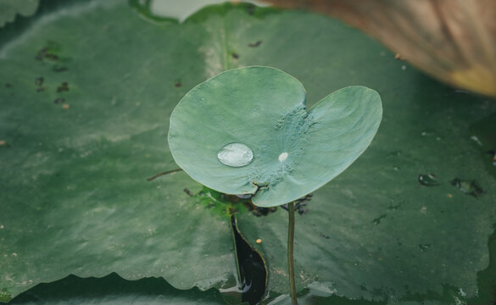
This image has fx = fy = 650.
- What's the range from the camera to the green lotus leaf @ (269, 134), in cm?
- 41.5cm or so.
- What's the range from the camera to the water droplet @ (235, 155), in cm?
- 40.7cm or so.
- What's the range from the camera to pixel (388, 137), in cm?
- 48.8cm or so.
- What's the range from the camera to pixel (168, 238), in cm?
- 44.6cm or so.
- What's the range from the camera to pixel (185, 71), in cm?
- 53.6cm or so.
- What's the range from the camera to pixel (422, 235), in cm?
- 44.5cm or so.
